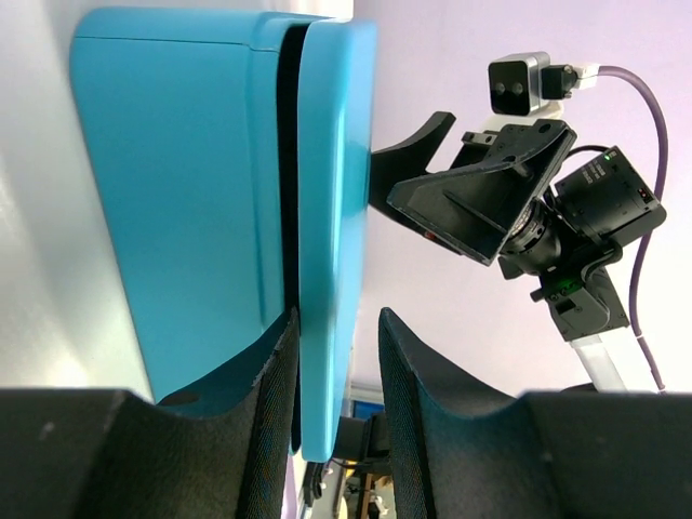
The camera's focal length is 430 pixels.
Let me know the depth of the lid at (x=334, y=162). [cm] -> 12cm
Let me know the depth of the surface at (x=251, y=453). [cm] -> 7cm
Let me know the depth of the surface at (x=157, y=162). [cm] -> 12cm
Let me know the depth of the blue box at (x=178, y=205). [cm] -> 13cm
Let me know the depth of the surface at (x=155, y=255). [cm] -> 14cm
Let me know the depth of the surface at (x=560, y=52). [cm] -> 60cm
